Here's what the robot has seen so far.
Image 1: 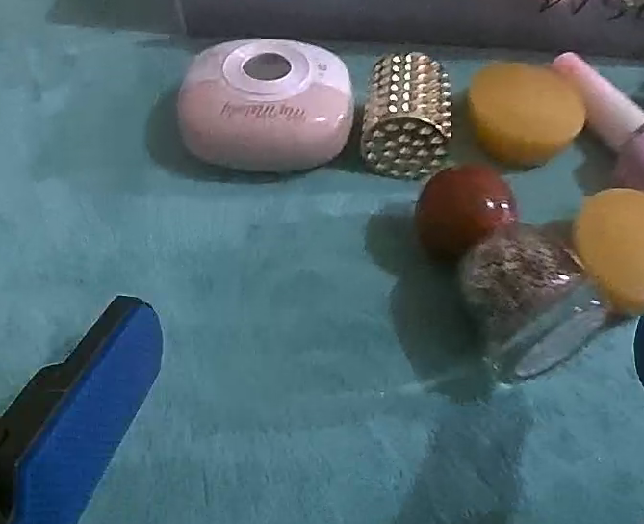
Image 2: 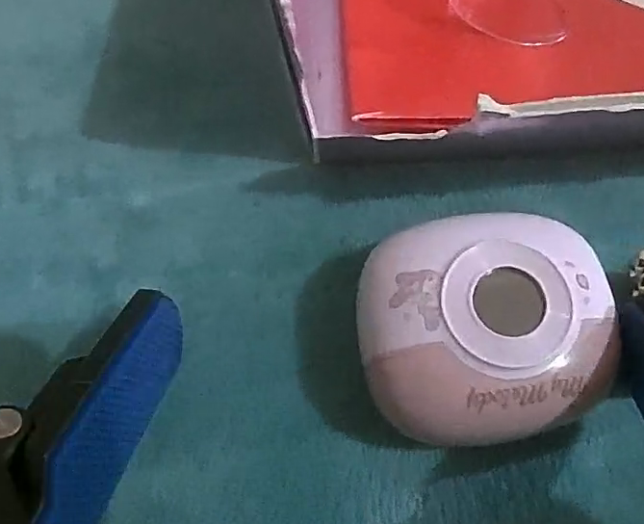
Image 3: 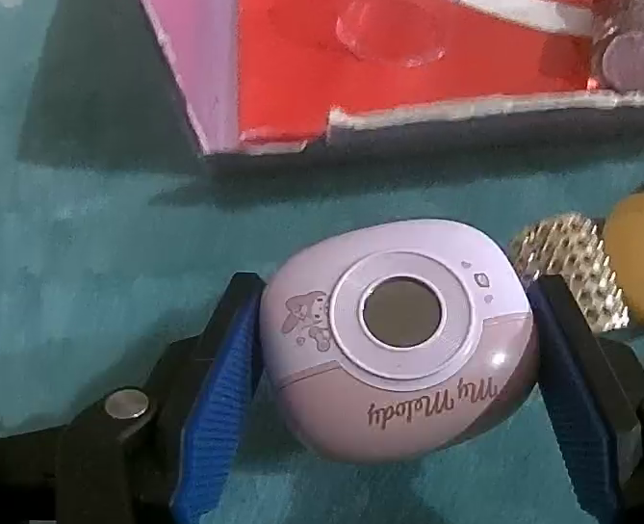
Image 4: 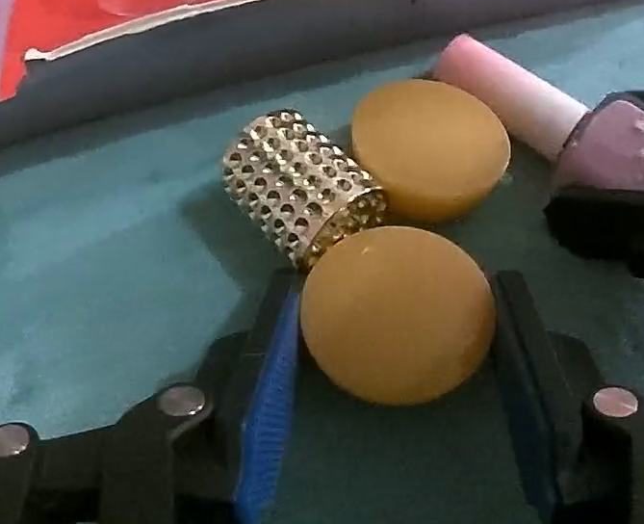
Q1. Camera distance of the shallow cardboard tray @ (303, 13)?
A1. 132mm

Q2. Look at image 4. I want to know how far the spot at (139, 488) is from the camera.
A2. 68mm

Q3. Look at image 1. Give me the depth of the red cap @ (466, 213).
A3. 138mm

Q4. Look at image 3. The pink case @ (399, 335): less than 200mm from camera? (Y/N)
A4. Y

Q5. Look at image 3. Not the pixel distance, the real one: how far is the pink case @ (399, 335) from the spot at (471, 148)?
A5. 74mm

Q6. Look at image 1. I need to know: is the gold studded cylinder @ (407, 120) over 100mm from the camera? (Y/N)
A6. Y

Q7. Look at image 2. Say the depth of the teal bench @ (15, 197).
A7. 140mm

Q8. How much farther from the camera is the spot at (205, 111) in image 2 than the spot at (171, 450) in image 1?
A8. 25mm

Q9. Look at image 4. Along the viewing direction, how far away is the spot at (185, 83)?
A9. 148mm

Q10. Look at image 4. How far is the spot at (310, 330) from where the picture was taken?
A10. 111mm

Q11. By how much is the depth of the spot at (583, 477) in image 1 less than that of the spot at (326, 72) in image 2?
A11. 26mm

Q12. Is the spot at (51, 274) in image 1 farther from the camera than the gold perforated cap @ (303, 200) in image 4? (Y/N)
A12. Y

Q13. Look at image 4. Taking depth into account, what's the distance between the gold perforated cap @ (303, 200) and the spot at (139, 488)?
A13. 70mm

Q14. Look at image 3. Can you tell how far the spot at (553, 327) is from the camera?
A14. 97mm

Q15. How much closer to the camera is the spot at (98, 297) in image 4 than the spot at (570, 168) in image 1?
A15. 45mm

